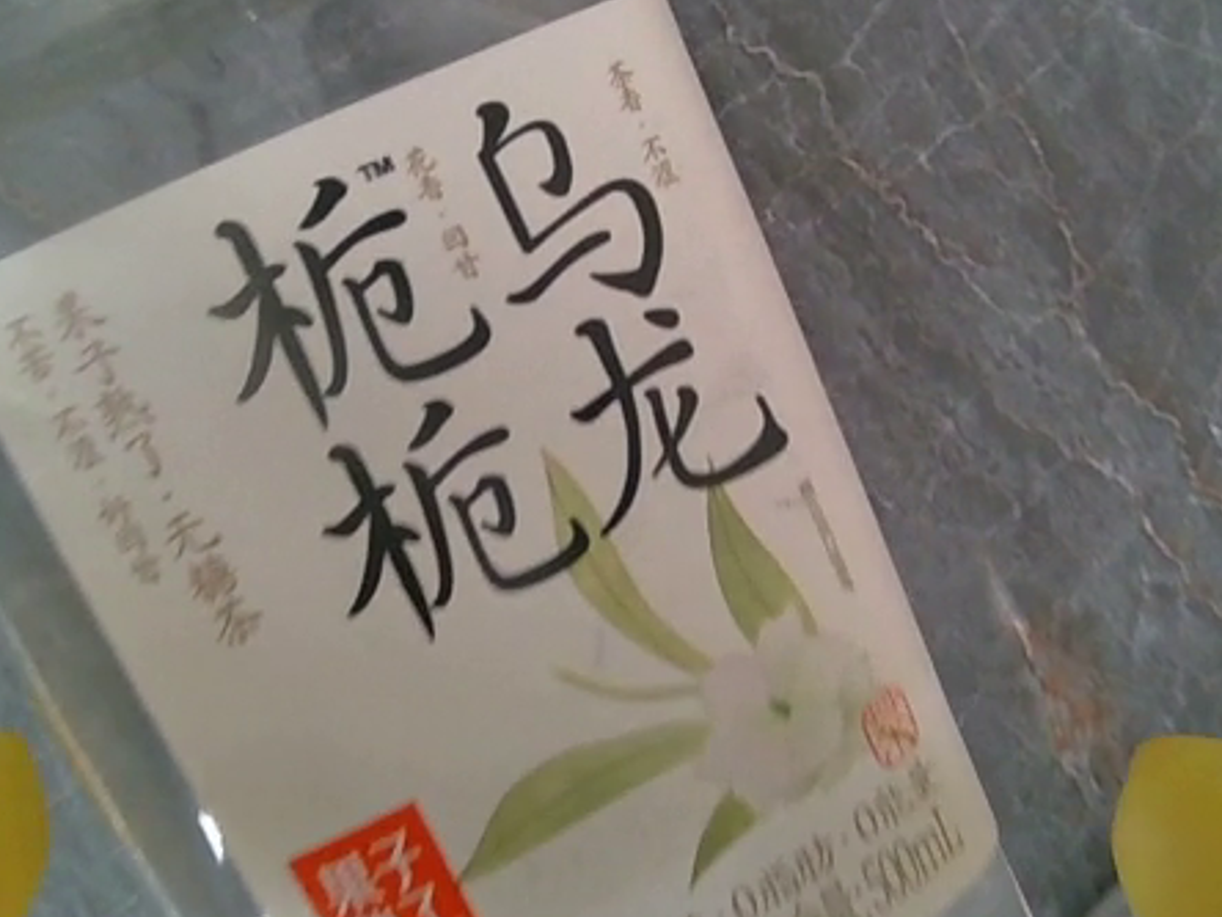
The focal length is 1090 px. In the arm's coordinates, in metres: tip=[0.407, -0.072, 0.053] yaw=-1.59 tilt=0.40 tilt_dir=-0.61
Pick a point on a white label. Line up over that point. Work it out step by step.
White label: at (422, 439)
Going straight down, the gripper lands at: (578, 788)
Gap right in the image ≈ -0.013 m
Gap up in the image ≈ 0.033 m
Image right, in the arm's axes = (cos(yaw), sin(yaw)) = (cos(-1.59), sin(-1.59)) = (-0.019, -1.000)
Image up, in the arm's axes = (-sin(yaw), cos(yaw)) = (1.000, -0.019)
Move = gap right × image right + gap up × image up = -0.013 × (-0.019, -1.000) + 0.033 × (1.000, -0.019) = (0.033, 0.012) m
Target = tip + move = (0.407, -0.072) + (0.033, 0.012) = (0.440, -0.060) m
Length of the move = √(0.033² + 0.012²) = 0.035 m
Already lined up (within 0.02 m)? 0.035 ≥ 0.02, so no
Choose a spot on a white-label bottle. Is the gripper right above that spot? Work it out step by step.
White-label bottle: at (348, 386)
Going straight down, the gripper lands at: (578, 788)
Gap right in the image ≈ -0.018 m
Gap up in the image ≈ 0.037 m
Image right, in the arm's axes = (cos(yaw), sin(yaw)) = (cos(-1.59), sin(-1.59)) = (-0.019, -1.000)
Image up, in the arm's axes = (-sin(yaw), cos(yaw)) = (1.000, -0.019)
Move = gap right × image right + gap up × image up = -0.018 × (-0.019, -1.000) + 0.037 × (1.000, -0.019) = (0.037, 0.017) m
Target = tip + move = (0.407, -0.072) + (0.037, 0.017) = (0.444, -0.055) m
Length of the move = √(0.037² + 0.017²) = 0.041 m
Lined up (within 0.02 m)? 0.041 ≥ 0.02, so no
